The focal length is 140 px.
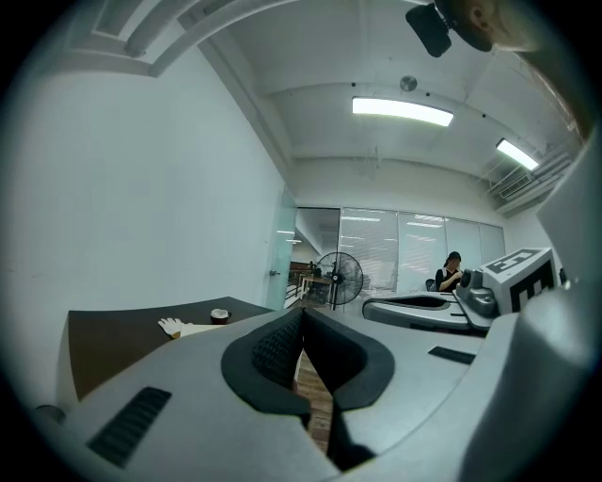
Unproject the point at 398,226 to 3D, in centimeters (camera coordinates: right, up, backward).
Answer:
(199.9, 31.0, -262.3)

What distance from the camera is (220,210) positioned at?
3.744 ft

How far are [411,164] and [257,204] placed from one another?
3.68 m

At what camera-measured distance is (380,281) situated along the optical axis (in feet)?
8.37

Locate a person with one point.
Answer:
[451, 272]

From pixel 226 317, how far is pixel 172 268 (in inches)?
19.50

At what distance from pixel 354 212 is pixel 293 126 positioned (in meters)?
2.11

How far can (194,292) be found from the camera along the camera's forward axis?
918mm

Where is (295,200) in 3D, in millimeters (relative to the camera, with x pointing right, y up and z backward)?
(-139, 912, -3065)

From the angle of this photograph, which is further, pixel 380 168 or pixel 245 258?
pixel 380 168

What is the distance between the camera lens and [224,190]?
1.14m

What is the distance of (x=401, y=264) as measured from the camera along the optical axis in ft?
8.20

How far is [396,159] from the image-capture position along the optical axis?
8.762 ft

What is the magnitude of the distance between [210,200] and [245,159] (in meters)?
0.65

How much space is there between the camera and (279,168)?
2.63 m

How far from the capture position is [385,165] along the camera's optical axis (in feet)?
9.36

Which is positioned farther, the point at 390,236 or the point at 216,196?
the point at 390,236

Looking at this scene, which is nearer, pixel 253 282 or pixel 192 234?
pixel 192 234
